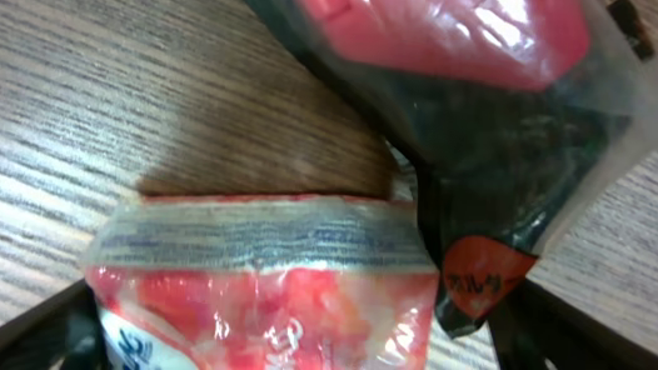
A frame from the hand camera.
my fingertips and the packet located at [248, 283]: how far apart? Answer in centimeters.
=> 2.7 centimetres.
